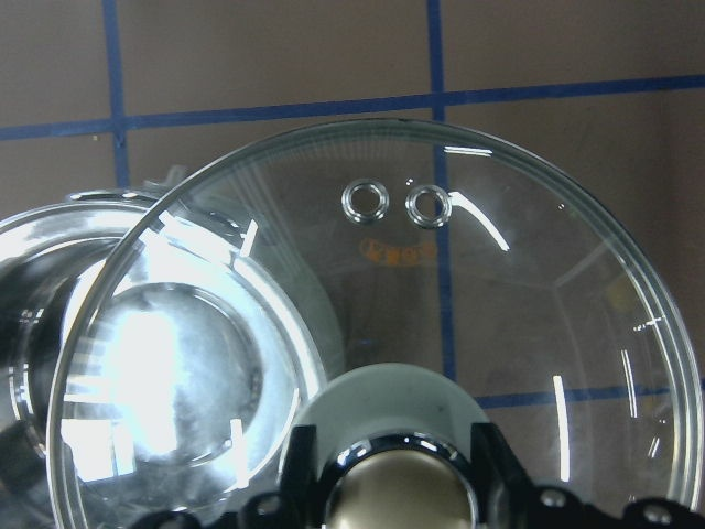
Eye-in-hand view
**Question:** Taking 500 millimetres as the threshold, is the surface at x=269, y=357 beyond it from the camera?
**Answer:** No

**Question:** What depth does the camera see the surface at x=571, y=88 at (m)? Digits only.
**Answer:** 0.380

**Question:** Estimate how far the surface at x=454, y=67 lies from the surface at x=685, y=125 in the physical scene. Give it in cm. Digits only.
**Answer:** 18.1

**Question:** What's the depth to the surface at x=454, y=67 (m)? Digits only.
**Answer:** 0.378

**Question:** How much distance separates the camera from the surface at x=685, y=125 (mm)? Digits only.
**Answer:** 382

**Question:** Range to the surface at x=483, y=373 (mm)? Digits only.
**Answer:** 369

